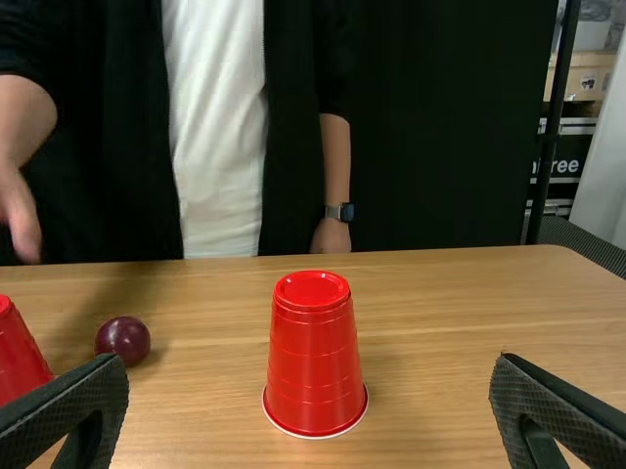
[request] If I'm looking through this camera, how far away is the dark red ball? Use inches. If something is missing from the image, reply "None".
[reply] 15.1 inches
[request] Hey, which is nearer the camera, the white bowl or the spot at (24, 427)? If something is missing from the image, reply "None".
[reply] None
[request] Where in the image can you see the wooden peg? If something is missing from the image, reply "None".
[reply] None
